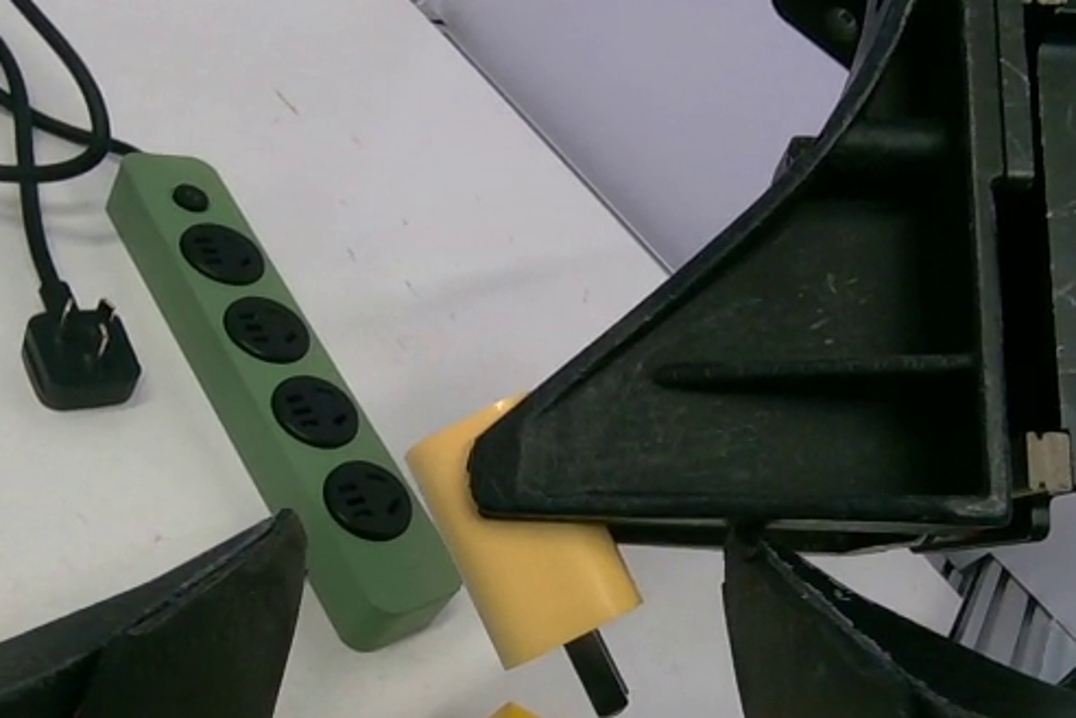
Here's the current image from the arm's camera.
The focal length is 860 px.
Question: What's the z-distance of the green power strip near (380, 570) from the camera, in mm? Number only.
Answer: 318

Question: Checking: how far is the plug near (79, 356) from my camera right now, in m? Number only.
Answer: 0.315

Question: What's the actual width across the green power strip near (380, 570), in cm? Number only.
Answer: 5.2

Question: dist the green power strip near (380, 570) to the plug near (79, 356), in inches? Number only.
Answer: 5.4

